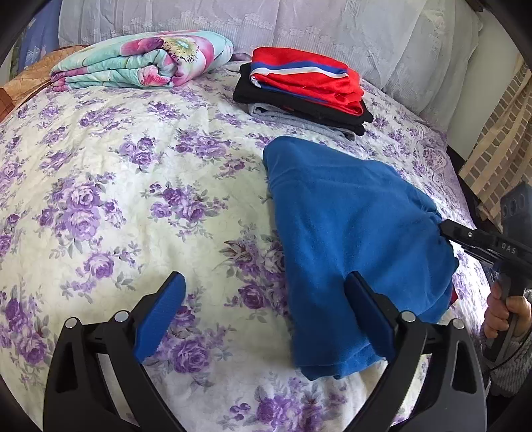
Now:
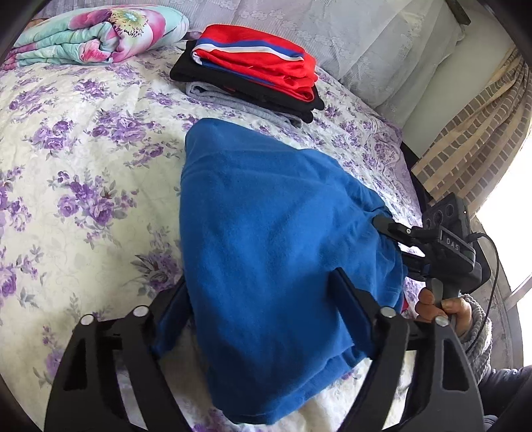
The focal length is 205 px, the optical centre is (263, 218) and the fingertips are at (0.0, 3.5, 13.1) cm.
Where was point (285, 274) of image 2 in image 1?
[357, 261]
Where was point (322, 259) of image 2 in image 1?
[386, 252]
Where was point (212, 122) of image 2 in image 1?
[289, 139]
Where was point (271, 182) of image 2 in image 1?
[345, 190]
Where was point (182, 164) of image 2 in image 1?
[263, 176]
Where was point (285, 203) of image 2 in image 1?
[355, 207]
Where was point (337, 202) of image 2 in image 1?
[400, 206]
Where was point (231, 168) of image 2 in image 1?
[315, 178]
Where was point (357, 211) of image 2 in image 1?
[418, 212]
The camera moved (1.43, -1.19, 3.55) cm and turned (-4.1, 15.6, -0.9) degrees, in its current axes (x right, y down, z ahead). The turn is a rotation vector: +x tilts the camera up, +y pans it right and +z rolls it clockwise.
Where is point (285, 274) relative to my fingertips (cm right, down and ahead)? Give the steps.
Same point in image 1: (357, 261)
Lens distortion: too large to triangulate
Depth by eye ≈ 9.6 cm
Right of the camera = (x - centre x) · depth / focal length = (285 - 263) · 9.6 / 205 = 1.0 cm
Down from the camera = (y - centre y) · depth / focal length = (274 - 218) · 9.6 / 205 = 2.6 cm
From the fingertips = (right, down, depth) - fingertips = (1.0, 2.6, 9.6) - (0.0, 3.5, 13.1) = (1.0, -0.9, -3.5) cm
If I closed now, would that point be between the fingertips? maybe
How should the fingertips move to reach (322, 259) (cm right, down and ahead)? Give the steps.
Same point in image 1: (386, 252)
Lens distortion: too large to triangulate
Depth by eye ≈ 11.3 cm
Right of the camera ≈ 3.4 cm
Down from the camera ≈ 2.4 cm
From the fingertips = (right, down, depth) - fingertips = (3.4, 2.4, 11.3) - (0.0, 3.5, 13.1) = (3.4, -1.1, -1.8) cm
If I closed now, would that point be between the fingertips? maybe
